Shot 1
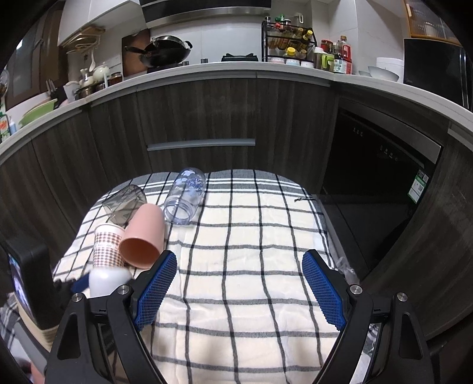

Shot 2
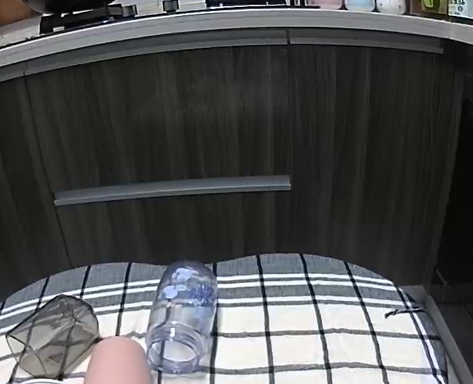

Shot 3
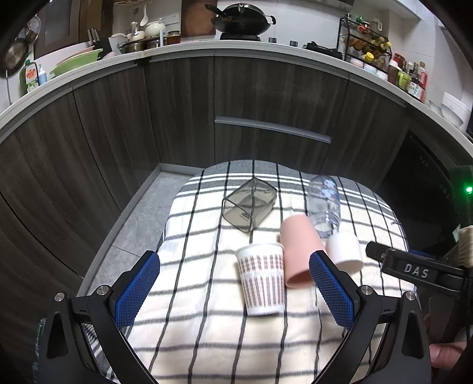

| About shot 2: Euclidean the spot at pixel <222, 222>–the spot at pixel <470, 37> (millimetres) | 725 |
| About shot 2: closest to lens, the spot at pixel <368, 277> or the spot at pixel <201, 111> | spot at pixel <368, 277> |
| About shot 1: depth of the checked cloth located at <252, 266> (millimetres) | 278 |
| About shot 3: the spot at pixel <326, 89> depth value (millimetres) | 607 |
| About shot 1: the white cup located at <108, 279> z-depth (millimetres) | 169 |
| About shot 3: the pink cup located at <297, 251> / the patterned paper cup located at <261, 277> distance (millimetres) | 65 |
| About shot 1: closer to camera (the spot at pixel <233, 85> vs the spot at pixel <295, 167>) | spot at pixel <233, 85> |
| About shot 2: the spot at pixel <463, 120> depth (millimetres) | 881 |
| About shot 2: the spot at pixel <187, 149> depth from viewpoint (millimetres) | 978 |
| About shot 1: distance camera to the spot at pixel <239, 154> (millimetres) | 924 |
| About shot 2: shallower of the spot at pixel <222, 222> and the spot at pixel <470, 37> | spot at pixel <470, 37> |
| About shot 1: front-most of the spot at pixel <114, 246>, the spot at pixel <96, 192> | spot at pixel <114, 246> |
